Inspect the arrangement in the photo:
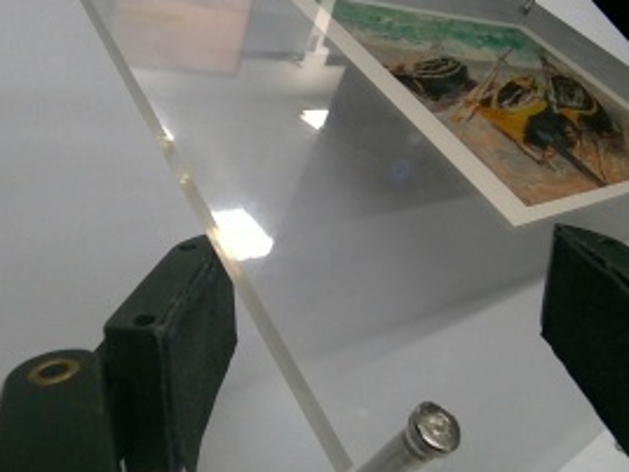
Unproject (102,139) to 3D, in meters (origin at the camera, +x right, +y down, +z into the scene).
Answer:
(-0.071, -0.032, 0.172)

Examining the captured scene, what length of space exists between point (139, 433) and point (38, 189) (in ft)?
0.359

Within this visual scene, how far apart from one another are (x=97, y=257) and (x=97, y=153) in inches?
1.57

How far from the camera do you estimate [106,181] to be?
163 mm

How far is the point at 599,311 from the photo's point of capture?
0.269 ft

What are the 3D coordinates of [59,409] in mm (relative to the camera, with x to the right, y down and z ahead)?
(-28, 19, 57)

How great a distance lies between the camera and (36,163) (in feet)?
0.515

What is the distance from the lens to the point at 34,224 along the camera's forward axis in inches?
5.73

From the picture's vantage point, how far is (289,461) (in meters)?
0.131

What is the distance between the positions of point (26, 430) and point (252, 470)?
0.268 feet

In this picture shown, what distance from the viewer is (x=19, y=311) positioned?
131 millimetres

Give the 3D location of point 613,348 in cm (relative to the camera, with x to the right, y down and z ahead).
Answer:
(4.8, 1.8, 7.9)

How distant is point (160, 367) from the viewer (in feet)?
0.218

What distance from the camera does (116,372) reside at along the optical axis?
0.067 meters

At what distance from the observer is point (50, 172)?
0.157m
